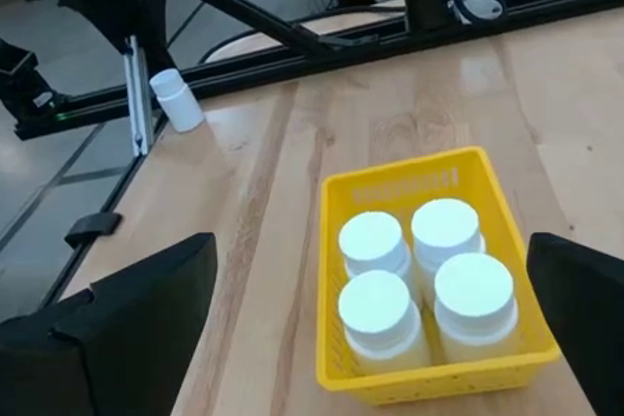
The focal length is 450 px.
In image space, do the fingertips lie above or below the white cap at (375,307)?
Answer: Above
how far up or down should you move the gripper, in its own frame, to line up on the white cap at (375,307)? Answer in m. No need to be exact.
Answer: Down by 0.08 m
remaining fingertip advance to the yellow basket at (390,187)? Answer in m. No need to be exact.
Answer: ~0.19 m
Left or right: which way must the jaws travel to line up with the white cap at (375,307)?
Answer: Right
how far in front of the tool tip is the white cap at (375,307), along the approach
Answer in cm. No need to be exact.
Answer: ~8 cm
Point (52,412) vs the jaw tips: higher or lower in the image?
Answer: Lower
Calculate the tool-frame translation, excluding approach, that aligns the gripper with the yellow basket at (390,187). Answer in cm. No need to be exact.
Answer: Right by 3 cm and down by 6 cm
